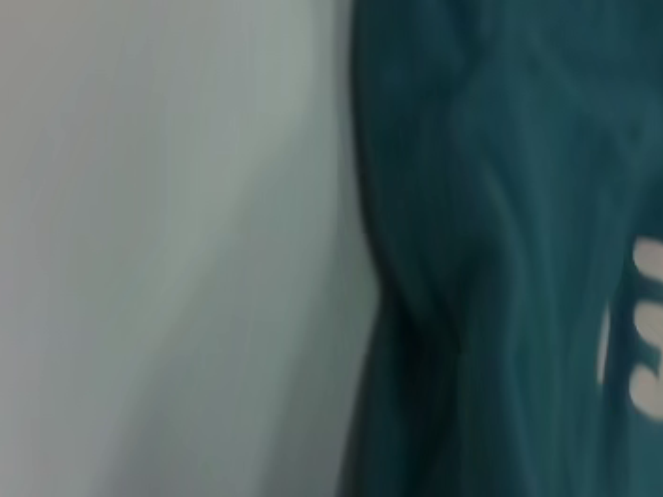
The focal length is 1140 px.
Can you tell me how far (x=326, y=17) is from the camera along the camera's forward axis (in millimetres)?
245

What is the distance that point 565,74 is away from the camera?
313 mm

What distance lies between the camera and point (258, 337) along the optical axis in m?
0.22

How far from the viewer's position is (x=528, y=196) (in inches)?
9.90

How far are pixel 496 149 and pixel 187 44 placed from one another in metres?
0.07

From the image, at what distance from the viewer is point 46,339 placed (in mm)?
177

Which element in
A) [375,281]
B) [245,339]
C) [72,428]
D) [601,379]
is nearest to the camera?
[72,428]

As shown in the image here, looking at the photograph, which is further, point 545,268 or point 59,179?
point 545,268

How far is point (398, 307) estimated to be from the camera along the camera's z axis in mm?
252

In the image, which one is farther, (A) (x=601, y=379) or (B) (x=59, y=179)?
(A) (x=601, y=379)

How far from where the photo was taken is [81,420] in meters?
0.18

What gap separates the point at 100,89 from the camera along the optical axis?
193mm

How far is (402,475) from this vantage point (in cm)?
22.4

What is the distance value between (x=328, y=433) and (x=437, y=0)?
3.77 inches

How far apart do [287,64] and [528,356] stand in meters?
0.08

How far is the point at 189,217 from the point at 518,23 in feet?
0.33

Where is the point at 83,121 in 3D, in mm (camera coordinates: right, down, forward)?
(-40, -21, 189)

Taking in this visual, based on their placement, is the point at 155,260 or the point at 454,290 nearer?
the point at 155,260

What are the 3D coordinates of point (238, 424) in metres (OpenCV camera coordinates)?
(-0.017, 0.032, 0.209)

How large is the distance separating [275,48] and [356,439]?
8.1 cm

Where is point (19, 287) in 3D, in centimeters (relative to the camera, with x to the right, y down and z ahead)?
(-4.7, 0.6, 17.5)

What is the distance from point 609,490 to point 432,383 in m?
0.10

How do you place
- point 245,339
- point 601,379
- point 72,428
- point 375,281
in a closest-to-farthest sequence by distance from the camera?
point 72,428 < point 245,339 < point 375,281 < point 601,379
